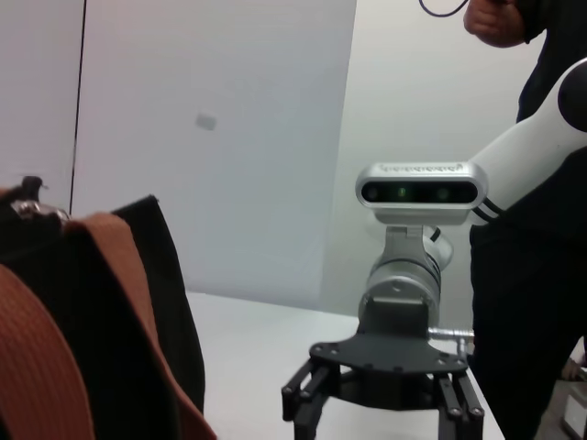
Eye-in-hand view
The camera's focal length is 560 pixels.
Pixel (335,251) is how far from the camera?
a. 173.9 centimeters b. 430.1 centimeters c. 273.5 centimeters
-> a
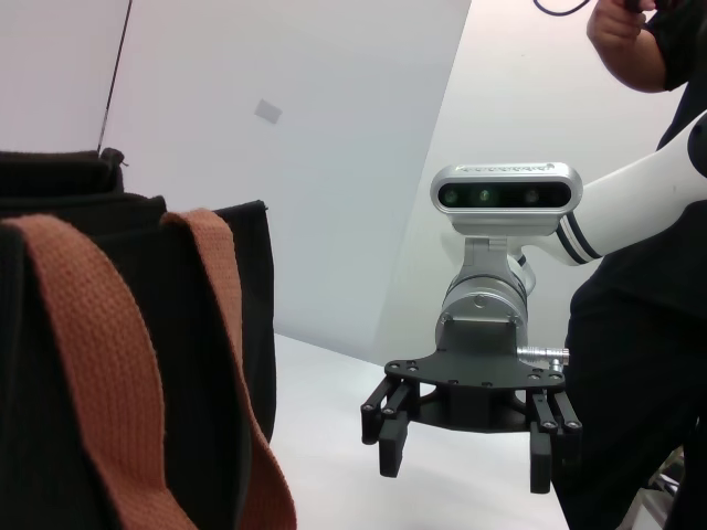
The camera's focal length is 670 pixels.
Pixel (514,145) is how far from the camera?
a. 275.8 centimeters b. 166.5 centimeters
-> b
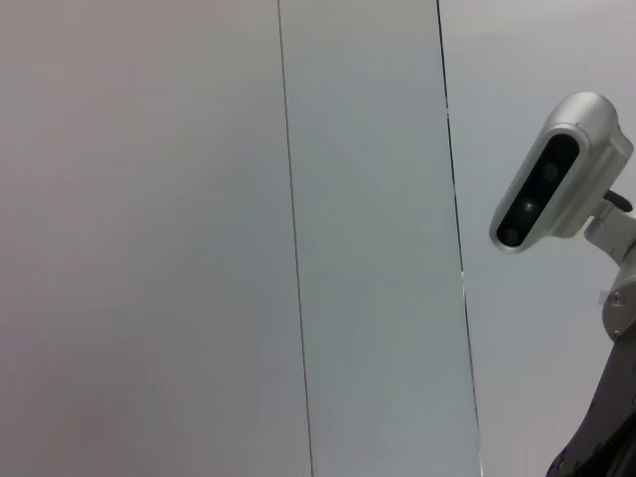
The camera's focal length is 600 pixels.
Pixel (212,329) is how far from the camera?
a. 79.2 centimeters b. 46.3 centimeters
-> b
